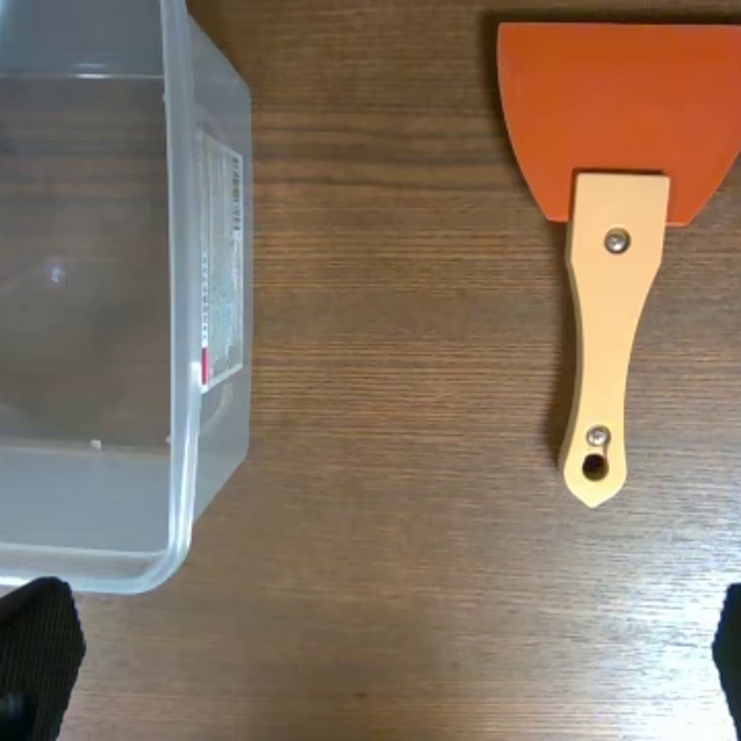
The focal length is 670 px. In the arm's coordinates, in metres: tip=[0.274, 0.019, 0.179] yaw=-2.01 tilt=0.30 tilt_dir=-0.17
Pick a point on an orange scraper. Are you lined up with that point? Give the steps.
Orange scraper: at (632, 99)
Spot straight below the gripper: (430, 389)
Error right in the picture: about 0.073 m
Error up in the picture: about 0.113 m
Picture right, in the arm's axes = (cos(yaw), sin(yaw)) = (cos(-2.01), sin(-2.01)) = (-0.425, -0.905)
Picture up, in the arm's axes = (-sin(yaw), cos(yaw)) = (0.905, -0.425)
Move = error right * picture right + error up * picture up = 0.073 * (-0.425, -0.905) + 0.113 * (0.905, -0.425) = (0.071, -0.114) m
Target = tip + move = (0.274, 0.019) + (0.071, -0.114) = (0.345, -0.095) m
Distance to move = sqrt(0.071^2 + (-0.114)^2) = 0.134 m
Lined up (within 0.02 m)? 0.134 >= 0.02, so no
